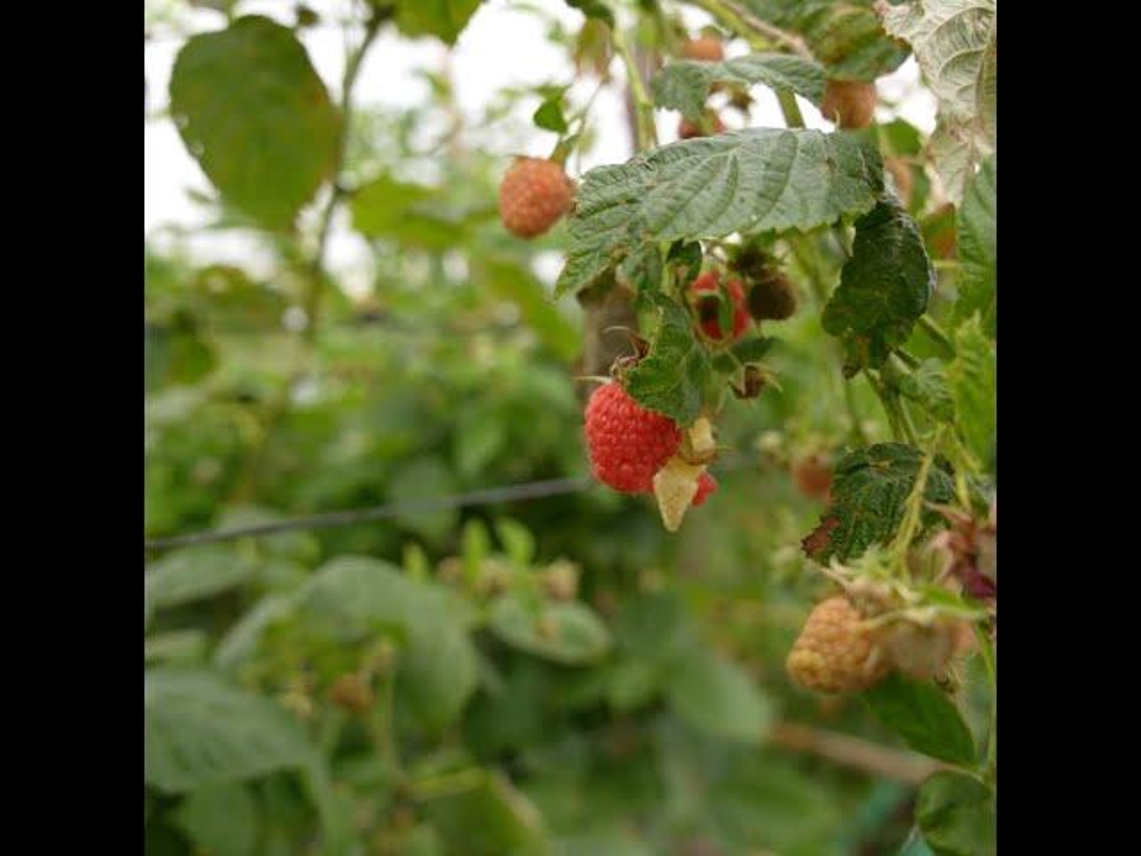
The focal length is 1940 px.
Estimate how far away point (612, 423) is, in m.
0.36
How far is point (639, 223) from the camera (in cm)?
33.6
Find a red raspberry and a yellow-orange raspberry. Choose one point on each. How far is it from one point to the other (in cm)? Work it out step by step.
Red raspberry: pixel (628, 441), depth ≈ 36.2 cm
Yellow-orange raspberry: pixel (837, 651), depth ≈ 34.3 cm
Offset across the image ≈ 5.2 cm
Depth offset = 36.2 − 34.3 = 1.9 cm
Straight-line distance = √(offset across the image² + depth offset²) = √(5.2² + 1.9²) = 5.5 cm
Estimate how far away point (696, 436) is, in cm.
36.2
